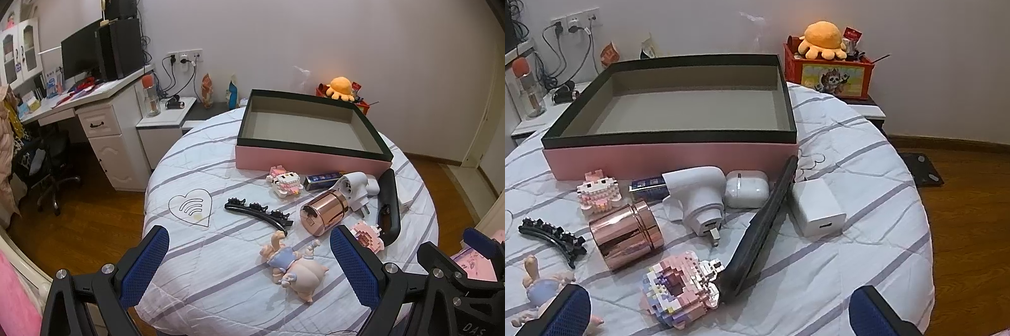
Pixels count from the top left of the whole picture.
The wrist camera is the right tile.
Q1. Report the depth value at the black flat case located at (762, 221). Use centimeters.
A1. Approximately 22.8 centimeters.

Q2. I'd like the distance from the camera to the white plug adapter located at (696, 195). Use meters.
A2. Approximately 0.261 meters.

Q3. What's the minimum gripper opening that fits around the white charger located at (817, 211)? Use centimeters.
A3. Approximately 4.5 centimeters.

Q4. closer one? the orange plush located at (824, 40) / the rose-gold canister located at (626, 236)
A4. The rose-gold canister.

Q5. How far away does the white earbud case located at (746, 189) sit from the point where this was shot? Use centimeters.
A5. Approximately 28.8 centimeters.

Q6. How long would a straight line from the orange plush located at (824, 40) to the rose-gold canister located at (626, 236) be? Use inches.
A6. Approximately 42.8 inches.

